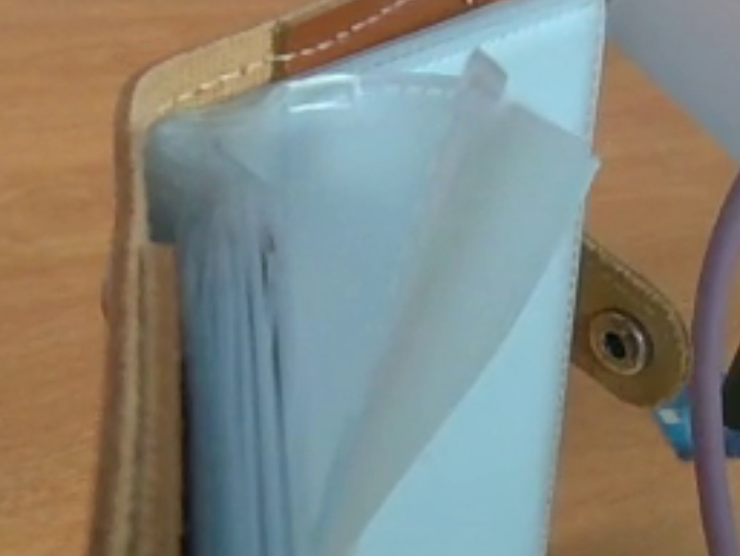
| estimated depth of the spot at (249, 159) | 9.8 cm |
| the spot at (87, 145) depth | 54.9 cm |
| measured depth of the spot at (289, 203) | 10.2 cm |
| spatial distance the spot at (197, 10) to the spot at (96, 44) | 8.9 cm |
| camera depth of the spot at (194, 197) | 9.5 cm |
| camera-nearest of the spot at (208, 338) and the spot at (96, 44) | The spot at (208, 338) |
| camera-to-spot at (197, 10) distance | 68.5 cm |
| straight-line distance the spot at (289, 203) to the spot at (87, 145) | 47.0 cm |
